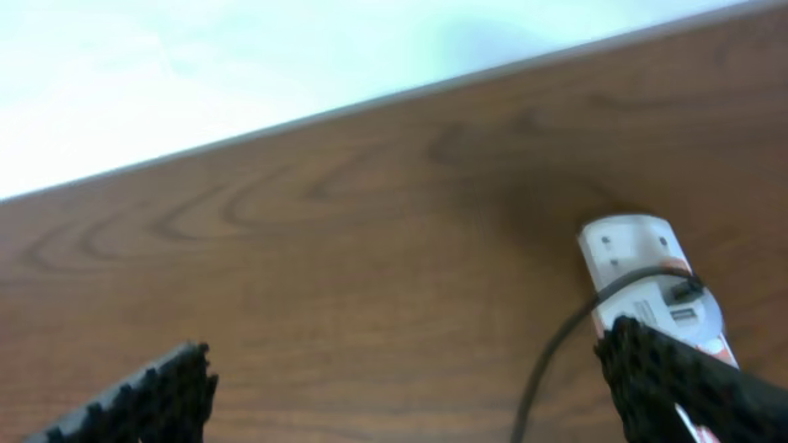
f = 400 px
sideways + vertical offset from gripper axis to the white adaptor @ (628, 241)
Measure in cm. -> 18.3 cm to the right / 7.2 cm down
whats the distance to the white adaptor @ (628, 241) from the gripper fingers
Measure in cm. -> 28.2 cm
